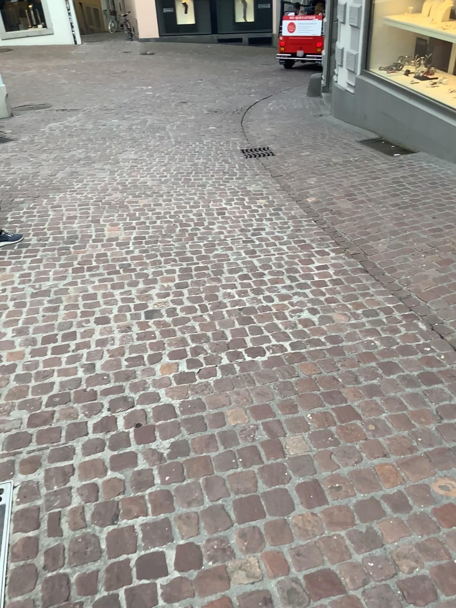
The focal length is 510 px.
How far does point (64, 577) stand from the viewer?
60.4 inches

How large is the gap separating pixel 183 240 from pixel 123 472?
7.47 feet

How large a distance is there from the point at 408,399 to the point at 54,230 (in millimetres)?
3041

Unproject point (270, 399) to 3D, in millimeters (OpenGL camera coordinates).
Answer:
(194, -449, -2232)

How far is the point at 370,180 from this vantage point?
16.2 ft

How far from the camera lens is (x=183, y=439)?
2031mm

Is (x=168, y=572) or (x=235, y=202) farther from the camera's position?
(x=235, y=202)

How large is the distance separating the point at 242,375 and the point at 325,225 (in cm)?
204

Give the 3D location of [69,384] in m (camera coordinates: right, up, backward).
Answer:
(-0.73, -0.41, -2.35)

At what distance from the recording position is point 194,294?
10.2 ft

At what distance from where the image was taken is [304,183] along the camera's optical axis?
16.4ft

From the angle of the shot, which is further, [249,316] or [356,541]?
[249,316]

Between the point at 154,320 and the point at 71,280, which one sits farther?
the point at 71,280

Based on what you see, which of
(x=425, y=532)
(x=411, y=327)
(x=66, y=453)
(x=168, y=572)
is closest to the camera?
(x=168, y=572)

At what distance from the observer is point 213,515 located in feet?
5.60

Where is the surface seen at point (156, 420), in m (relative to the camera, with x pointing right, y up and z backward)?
(-0.30, -0.52, -2.13)

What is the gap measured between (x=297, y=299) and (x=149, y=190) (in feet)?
8.11

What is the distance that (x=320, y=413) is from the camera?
2139mm

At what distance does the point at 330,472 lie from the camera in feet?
6.10

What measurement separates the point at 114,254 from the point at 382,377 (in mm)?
2147

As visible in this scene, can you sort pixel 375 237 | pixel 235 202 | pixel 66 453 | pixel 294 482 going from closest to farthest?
pixel 294 482
pixel 66 453
pixel 375 237
pixel 235 202

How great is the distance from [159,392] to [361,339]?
3.53ft

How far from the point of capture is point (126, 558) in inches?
62.0
